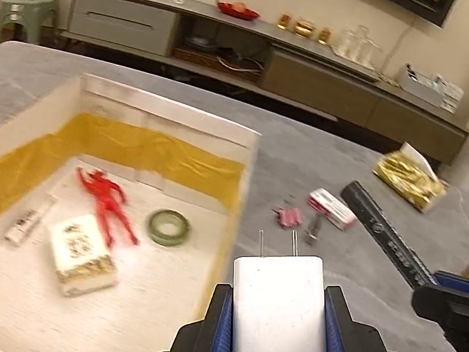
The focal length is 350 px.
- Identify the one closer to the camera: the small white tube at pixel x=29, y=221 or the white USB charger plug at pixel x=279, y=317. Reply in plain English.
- The white USB charger plug is closer to the camera.
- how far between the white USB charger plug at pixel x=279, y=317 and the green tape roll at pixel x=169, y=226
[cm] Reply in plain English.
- Roughly 29.6 cm.
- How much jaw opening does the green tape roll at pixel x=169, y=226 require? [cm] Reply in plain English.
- It measures about 4.9 cm.
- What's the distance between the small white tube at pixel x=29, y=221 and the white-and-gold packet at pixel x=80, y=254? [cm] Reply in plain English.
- I get 8.5 cm.
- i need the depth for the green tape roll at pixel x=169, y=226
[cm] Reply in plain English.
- Somewhere near 37.8 cm.
